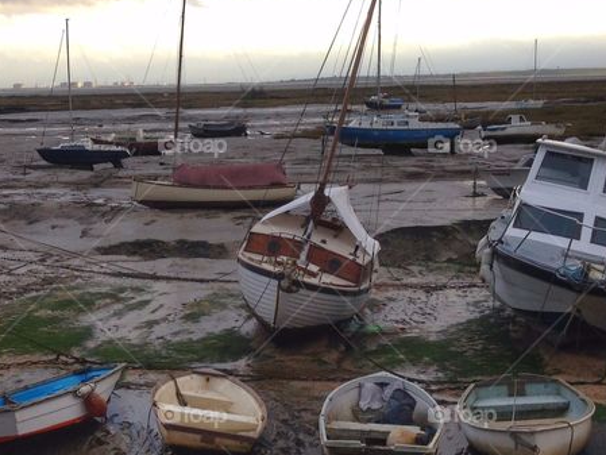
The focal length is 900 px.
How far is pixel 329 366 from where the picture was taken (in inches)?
645

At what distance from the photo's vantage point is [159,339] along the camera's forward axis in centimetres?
1791

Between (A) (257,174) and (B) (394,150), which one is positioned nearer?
(A) (257,174)

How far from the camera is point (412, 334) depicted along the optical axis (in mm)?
18408

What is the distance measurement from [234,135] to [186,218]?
36003 mm

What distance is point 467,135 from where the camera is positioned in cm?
6099

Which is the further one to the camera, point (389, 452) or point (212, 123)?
point (212, 123)

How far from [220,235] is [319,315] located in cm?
1221

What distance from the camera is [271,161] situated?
51.6m

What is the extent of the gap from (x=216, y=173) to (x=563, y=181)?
1733 cm

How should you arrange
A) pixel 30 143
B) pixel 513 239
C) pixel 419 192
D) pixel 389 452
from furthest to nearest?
pixel 30 143 → pixel 419 192 → pixel 513 239 → pixel 389 452

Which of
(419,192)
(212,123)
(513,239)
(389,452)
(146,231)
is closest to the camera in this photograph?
(389,452)

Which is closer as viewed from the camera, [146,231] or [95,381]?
[95,381]

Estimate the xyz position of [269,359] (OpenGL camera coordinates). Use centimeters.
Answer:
(-64, -243, -1666)

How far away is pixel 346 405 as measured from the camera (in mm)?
13242

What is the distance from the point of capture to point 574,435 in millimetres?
12238

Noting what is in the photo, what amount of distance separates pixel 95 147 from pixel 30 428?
37874 mm

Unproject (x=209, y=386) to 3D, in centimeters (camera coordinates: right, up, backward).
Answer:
(-142, -243, -1369)

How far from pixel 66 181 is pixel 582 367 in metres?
32.0

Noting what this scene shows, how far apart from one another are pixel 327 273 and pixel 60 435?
6.48 metres

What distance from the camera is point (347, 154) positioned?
176ft

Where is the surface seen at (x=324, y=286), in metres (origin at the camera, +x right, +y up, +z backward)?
(0.37, -1.09, -16.81)

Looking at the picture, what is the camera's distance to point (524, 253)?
17337mm
